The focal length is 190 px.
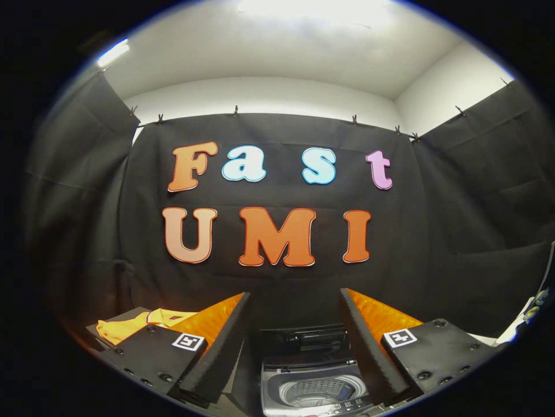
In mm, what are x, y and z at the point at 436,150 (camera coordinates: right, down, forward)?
(1136, -503, 911)

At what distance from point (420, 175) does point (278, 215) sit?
1077mm

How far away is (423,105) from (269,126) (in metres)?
1.980

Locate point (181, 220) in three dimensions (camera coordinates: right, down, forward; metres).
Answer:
(-0.511, 0.068, 0.888)

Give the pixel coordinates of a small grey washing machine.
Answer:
[314,376]

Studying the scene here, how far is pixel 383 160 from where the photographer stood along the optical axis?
3.473 feet

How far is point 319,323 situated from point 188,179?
1.167m

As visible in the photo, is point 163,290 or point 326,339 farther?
point 163,290

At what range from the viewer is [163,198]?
0.910 metres

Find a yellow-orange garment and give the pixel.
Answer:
(137, 325)

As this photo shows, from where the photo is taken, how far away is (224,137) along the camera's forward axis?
1.034m

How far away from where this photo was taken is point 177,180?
934mm

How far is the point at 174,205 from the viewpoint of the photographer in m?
0.906

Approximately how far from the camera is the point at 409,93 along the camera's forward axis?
1.501 metres

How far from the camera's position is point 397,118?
181.8 cm

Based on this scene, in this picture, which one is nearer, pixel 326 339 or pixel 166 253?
pixel 326 339

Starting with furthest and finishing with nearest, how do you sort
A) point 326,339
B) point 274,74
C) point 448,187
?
1. point 274,74
2. point 448,187
3. point 326,339

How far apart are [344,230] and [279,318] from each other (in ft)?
2.156

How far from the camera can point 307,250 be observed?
0.910 meters
